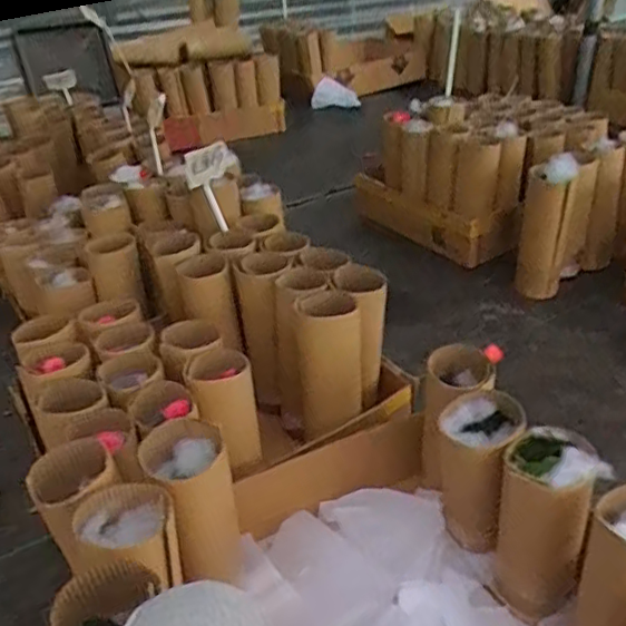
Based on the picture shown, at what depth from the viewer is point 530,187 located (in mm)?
1430

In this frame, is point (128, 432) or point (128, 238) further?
point (128, 238)

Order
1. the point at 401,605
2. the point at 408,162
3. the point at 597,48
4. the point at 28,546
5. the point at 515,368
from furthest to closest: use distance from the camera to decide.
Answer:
the point at 597,48 > the point at 408,162 > the point at 515,368 > the point at 28,546 > the point at 401,605

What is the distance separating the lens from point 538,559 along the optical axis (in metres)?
0.757

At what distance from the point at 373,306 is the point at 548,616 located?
49.8 centimetres

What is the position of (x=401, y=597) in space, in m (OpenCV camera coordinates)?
(0.109, 0.351, 0.807)

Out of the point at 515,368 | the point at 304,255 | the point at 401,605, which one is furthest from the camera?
the point at 515,368

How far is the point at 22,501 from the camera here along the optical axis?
1.065 meters

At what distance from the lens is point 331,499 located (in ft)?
3.269

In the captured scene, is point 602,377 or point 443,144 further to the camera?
point 443,144

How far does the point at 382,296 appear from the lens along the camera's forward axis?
3.492 ft

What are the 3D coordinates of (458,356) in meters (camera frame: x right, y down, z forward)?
(0.205, 0.062, 0.923)

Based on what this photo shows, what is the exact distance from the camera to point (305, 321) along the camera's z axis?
1.069 metres

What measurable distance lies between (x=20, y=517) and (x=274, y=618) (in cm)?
47.8

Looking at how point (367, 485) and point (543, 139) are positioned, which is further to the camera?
point (543, 139)

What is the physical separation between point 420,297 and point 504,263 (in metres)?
0.236

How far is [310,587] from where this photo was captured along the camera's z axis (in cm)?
86.2

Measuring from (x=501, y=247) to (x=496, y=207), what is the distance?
0.124 m

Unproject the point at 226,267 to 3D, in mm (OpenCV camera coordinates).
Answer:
(-154, -81, 1167)

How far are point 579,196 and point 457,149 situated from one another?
0.324 metres

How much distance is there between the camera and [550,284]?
1.525m

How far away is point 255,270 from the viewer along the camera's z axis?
1185mm

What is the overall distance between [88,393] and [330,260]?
1.523ft
